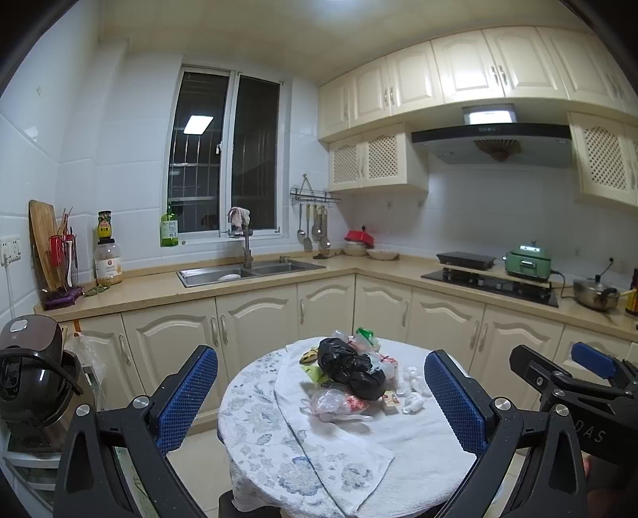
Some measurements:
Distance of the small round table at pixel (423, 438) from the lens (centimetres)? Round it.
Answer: Looks like 39 centimetres.
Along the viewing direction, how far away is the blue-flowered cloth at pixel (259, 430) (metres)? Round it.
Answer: Maybe 0.42 metres.
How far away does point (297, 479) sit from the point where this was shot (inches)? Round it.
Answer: Close to 12 inches.
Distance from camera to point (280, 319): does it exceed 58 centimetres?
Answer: Yes
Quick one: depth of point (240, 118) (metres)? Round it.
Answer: It's about 1.62 metres away.
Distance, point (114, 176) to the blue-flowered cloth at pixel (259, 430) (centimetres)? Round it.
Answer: It's about 163 centimetres.
